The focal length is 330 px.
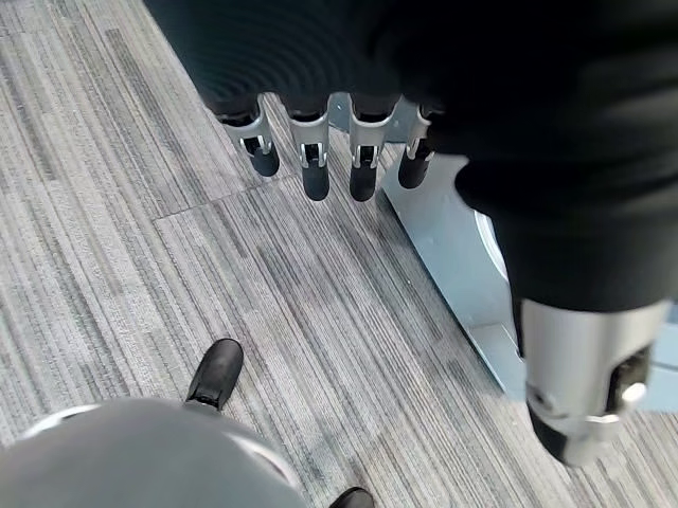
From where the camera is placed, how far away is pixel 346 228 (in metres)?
0.679

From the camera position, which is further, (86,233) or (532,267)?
(86,233)

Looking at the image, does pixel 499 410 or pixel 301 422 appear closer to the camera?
pixel 301 422

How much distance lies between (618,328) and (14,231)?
707 millimetres

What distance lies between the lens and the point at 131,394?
490 mm

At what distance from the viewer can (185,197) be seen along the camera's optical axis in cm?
59.4

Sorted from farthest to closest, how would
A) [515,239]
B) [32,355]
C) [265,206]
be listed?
1. [265,206]
2. [32,355]
3. [515,239]

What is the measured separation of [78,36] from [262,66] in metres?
0.829

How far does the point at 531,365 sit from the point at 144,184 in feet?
2.166

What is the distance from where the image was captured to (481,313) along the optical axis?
603mm

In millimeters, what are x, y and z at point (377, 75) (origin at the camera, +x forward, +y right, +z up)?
(68, 6, 40)

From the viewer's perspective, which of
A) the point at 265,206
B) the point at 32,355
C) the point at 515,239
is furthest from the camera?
the point at 265,206

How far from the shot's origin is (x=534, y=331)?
0.239 feet

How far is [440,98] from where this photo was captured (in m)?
0.061

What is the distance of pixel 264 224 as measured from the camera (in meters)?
0.626

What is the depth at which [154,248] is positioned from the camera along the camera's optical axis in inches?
21.80

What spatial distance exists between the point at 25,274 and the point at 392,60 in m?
0.645

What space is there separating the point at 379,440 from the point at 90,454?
49.9cm

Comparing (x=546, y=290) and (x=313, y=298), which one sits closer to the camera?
(x=546, y=290)

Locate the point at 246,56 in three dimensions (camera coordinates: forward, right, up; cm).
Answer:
(6.7, -2.0, 4.3)

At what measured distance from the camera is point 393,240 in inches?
27.69

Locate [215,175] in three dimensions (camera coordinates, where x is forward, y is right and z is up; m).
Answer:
(0.623, -0.248, 0.181)

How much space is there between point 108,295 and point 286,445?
36.5cm
